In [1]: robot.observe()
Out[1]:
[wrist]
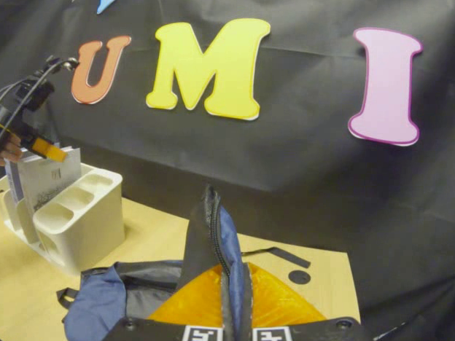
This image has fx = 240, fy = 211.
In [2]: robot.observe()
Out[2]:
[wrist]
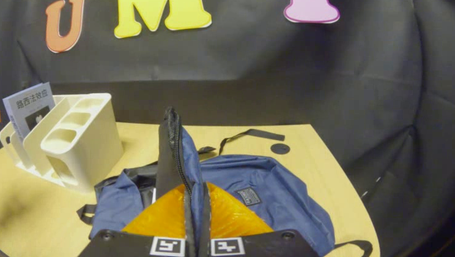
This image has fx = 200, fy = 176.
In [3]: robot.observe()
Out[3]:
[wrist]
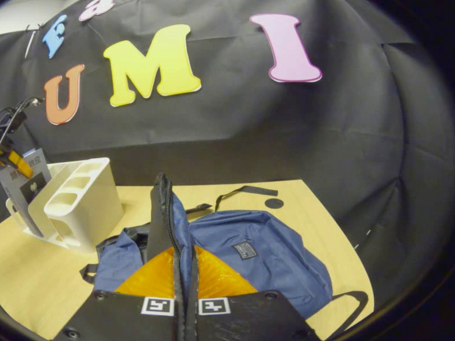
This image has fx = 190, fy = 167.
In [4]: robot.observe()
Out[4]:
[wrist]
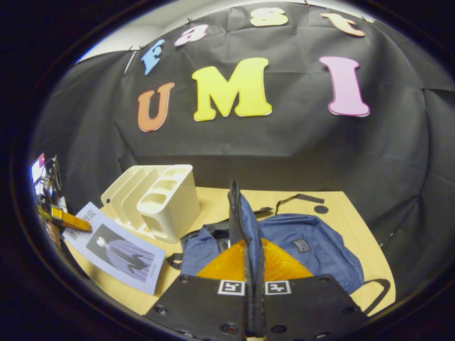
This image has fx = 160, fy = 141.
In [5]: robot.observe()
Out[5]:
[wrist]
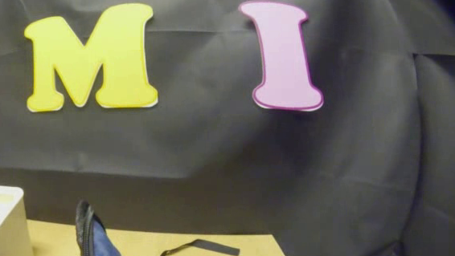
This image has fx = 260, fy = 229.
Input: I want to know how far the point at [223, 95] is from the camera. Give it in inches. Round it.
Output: 23
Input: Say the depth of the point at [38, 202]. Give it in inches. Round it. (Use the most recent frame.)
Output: 22
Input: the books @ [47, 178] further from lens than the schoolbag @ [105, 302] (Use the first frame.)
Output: yes
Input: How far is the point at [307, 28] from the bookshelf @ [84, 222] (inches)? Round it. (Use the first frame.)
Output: 27
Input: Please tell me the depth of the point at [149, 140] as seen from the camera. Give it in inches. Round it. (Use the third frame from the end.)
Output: 24
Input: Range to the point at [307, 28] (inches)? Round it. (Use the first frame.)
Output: 18
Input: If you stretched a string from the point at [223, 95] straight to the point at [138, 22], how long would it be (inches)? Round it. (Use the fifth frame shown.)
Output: 11
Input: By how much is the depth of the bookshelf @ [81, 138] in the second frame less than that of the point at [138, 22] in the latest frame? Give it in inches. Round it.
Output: 11
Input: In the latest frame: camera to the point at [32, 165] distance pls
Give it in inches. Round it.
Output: 22
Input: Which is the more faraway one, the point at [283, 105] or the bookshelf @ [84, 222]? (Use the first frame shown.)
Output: point at [283, 105]
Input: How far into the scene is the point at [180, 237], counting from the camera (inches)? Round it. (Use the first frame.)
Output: 25
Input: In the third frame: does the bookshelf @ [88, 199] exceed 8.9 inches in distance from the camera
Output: yes
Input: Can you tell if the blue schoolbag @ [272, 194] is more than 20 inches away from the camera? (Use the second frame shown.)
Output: no
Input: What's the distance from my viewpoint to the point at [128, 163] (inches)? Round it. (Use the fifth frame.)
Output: 23
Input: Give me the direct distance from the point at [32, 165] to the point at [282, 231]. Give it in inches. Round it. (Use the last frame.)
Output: 28
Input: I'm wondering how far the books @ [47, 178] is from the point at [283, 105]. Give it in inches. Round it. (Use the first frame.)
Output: 23
